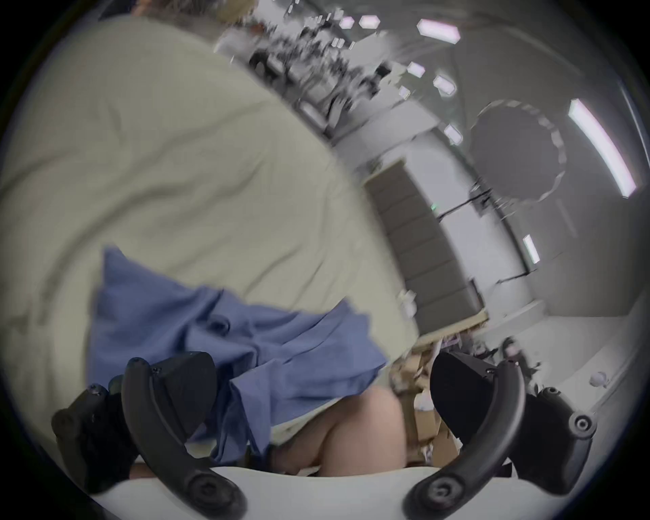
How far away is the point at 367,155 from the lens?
8.899 feet

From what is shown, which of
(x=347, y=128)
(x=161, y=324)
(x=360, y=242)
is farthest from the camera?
(x=347, y=128)

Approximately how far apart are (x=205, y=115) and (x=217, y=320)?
36.0cm

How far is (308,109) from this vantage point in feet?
6.604

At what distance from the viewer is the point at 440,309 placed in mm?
878

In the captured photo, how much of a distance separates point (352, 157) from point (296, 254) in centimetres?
312.2

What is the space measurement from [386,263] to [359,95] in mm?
2303

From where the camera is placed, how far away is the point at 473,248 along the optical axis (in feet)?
18.822

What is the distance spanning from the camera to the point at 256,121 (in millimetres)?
398

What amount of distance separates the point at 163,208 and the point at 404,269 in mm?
1094

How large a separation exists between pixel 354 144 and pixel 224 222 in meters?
3.446

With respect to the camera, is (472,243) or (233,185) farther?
(472,243)

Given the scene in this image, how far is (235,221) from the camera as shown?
0.242m

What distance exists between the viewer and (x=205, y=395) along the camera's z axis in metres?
0.065

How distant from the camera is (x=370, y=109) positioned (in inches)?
114.28

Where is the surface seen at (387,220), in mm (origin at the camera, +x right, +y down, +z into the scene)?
(403, -260, 1179)

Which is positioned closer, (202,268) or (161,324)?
(161,324)

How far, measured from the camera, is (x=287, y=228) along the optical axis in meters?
0.343

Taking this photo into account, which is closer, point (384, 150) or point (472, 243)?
point (384, 150)

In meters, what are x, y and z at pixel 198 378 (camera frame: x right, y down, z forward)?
(-0.057, 0.054, 0.064)

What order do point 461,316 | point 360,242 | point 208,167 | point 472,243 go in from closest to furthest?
point 208,167, point 360,242, point 461,316, point 472,243

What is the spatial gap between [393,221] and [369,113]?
3115mm

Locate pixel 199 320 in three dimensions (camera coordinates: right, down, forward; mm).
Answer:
(-115, 54, 146)
